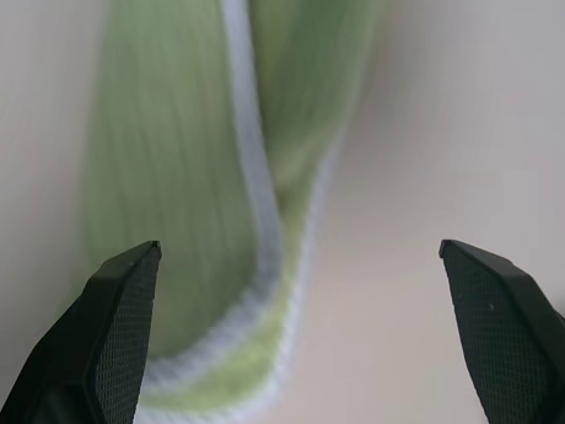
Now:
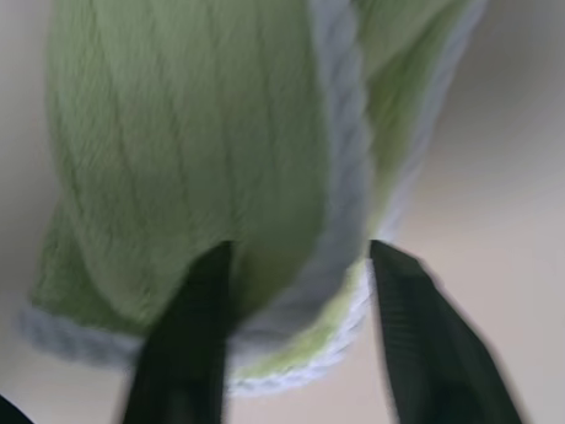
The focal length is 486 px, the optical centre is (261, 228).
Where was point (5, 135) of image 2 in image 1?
[28, 239]
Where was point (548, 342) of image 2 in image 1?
[416, 362]
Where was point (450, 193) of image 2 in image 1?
[333, 260]
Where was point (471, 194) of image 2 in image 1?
[346, 260]
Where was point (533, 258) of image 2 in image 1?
[393, 300]
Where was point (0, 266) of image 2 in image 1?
[10, 341]
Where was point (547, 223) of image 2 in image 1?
[395, 275]
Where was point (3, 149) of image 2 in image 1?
[25, 249]
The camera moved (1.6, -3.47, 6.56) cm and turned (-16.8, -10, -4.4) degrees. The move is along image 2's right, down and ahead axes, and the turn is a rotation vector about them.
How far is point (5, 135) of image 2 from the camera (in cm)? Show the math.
Same point in image 1: (28, 239)
Lens distortion: small
With the camera's turn undone = (28, 239) rotated by (16.8, 10, 4.4) degrees = (124, 82)
Disparity in x = 124 - 5 = 119 px
Pixels from centre = 124 - 261 = -137 px
Depth = (focal length × move right - pixels from centre × move ahead) / disparity = (486 × 1.6 - (-137) × 6.56) / 119 = (777.6 - (-898.72)) / 119 = 1676.32 / 119 = 14.1 cm
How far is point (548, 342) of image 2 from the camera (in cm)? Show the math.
Same point in image 1: (416, 362)
Lens distortion: small
With the camera's turn undone = (416, 362) rotated by (16.8, 10, 4.4) degrees = (502, 235)
Disparity in y = 235 - 342 = -107 px
Pixels from centre = 235 - 228 = 7 px
Depth = (focal length × move down - pixels from centre × move ahead) / disparity = (486 × (-3.47) - 7 × 6.56) / (-107) = (-1686.42 - 45.92) / (-107) = -1732.34 / (-107) = 16.2 cm
